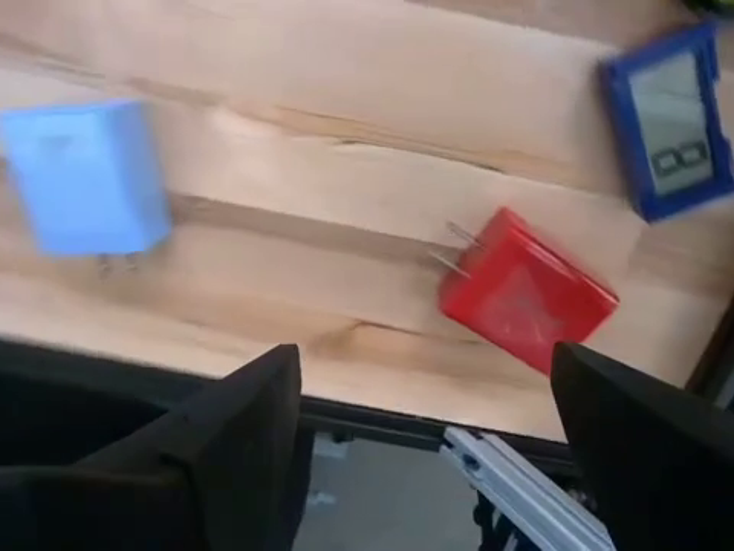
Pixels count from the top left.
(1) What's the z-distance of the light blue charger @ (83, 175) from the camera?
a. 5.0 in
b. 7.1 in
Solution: b.
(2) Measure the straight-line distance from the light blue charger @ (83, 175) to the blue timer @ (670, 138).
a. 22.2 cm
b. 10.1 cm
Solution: a.
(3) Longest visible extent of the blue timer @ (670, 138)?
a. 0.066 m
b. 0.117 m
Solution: a.
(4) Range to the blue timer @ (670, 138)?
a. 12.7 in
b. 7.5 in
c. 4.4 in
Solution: b.
